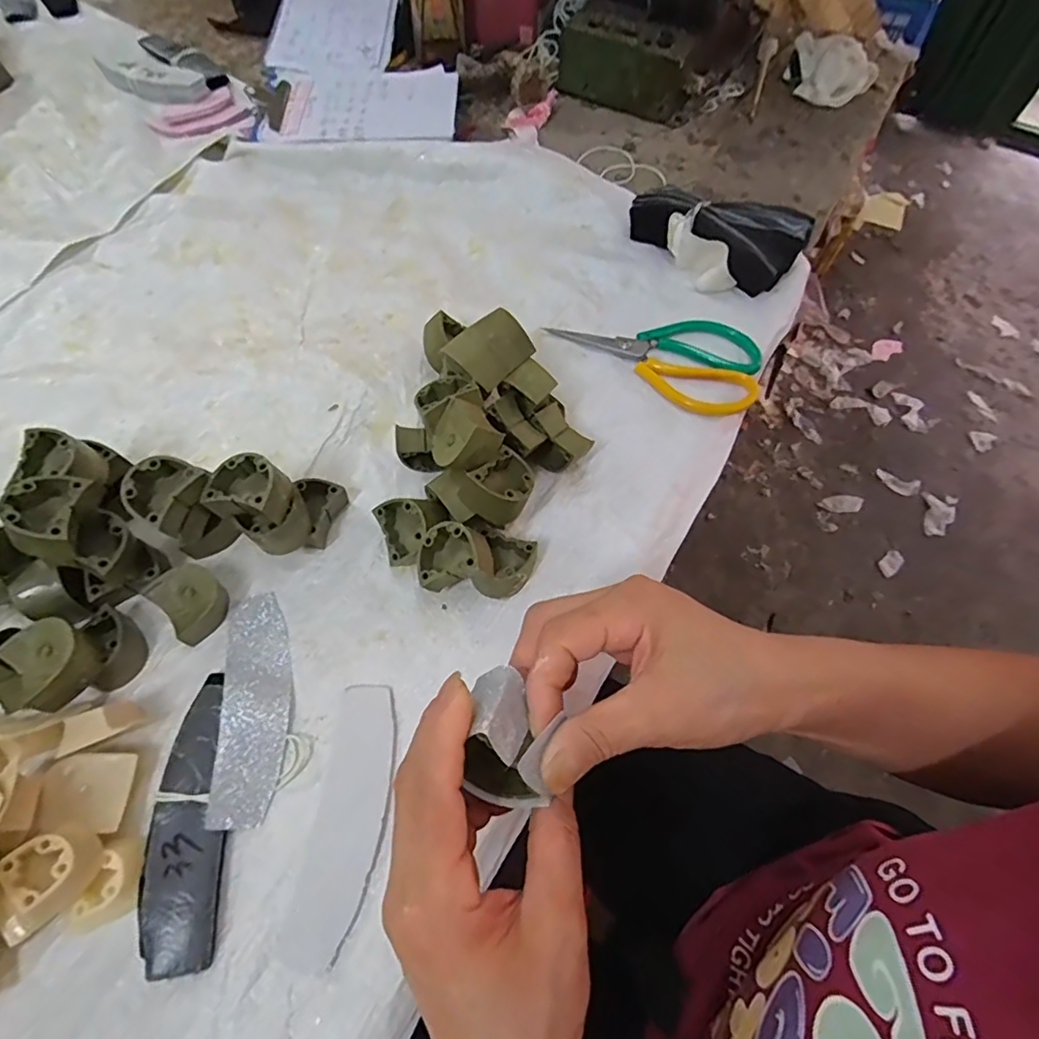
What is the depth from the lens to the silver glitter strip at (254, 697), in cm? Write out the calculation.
Edges: (269, 593), (241, 830)
True size across the view ≈ 15.5 cm
Size in the image = √((269 - 241)² + (830 - 593)²) = 239 px
Focal length ≈ 570 px
Distance from the camera = focal length × true size / size in the image = 570 × 15.5 / 239 = 37.0 cm
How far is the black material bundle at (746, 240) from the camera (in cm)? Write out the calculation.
Edges: (630, 213), (808, 244)
True size across the view ≈ 17.4 cm
Size in the image = √((808 - 630)² + (244 - 213)²) = 181 px
Distance from the camera = focal length × true size / size in the image = 570 × 17.4 / 181 = 54.8 cm
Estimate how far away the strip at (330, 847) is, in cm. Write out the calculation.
Edges: (383, 686), (308, 973)
True size across the view ≈ 18.3 cm
Size in the image = √((383 - 308)² + (973 - 686)²) = 297 px
Distance from the camera = focal length × true size / size in the image = 570 × 18.3 / 297 = 35.1 cm
